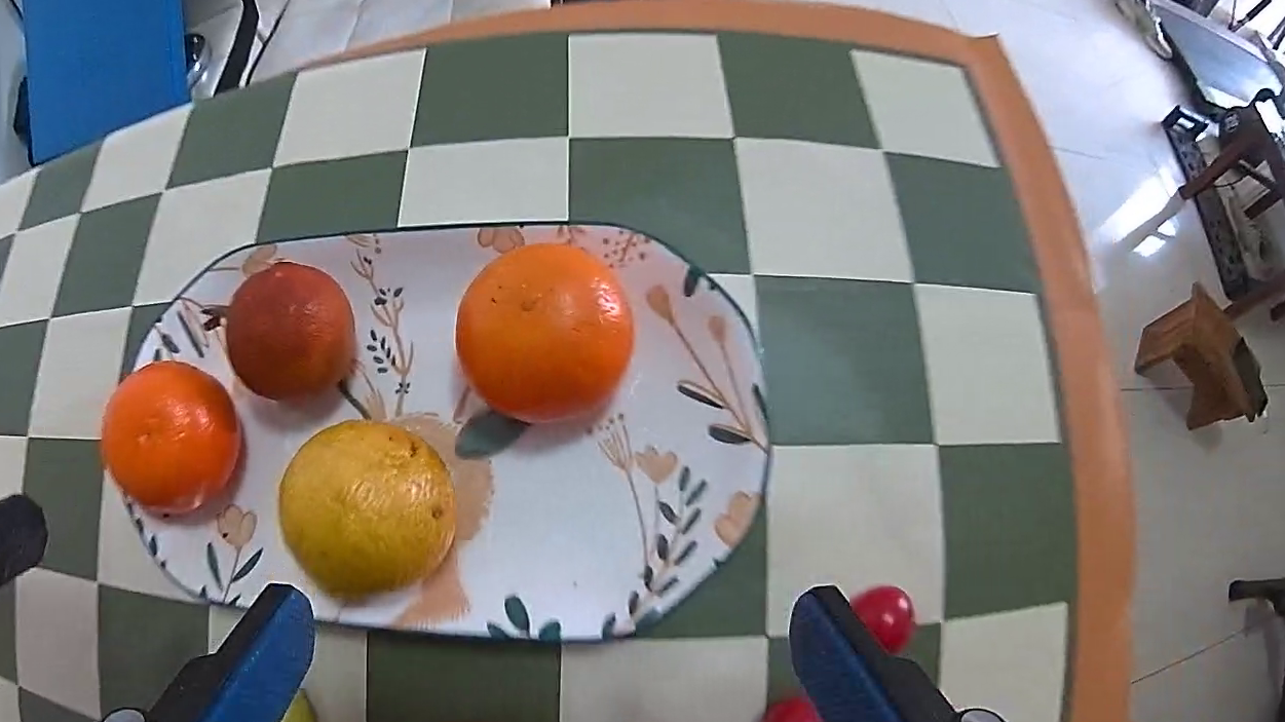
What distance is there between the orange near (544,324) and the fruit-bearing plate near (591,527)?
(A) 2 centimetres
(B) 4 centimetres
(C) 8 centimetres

C

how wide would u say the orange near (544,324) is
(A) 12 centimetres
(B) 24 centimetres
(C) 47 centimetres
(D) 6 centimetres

D

